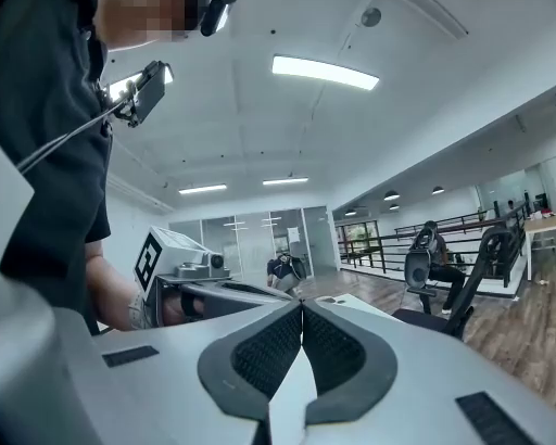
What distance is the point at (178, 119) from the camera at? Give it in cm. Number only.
263.2
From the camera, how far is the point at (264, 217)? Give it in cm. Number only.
511.7
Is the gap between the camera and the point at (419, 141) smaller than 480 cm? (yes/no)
Yes.
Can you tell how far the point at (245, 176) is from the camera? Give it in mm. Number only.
5146
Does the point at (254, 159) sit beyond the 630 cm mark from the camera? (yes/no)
No.
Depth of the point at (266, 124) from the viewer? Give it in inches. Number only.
123.5
